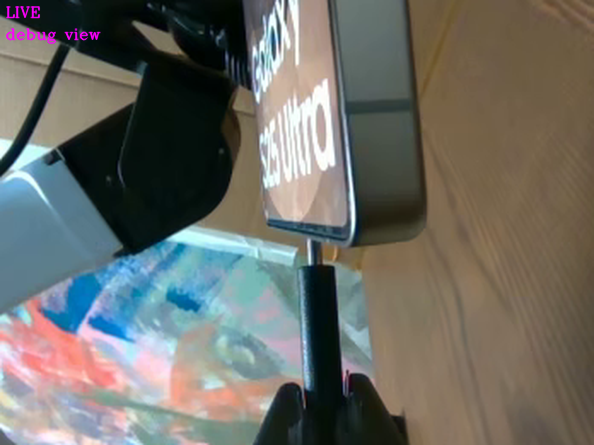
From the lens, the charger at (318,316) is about 0.089 metres away.
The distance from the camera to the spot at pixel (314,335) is 0.089 metres.
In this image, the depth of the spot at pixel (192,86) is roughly 0.236 metres.
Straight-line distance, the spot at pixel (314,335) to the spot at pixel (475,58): 0.538 metres.
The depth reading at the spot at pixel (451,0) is 0.671 metres.
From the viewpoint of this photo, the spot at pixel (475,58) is 0.561 metres away.
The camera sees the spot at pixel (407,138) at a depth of 0.060 metres.
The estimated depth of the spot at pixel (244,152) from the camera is 0.794 metres.
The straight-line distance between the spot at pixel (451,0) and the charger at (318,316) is 0.674 metres.
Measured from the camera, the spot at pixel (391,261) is 0.704 metres away.
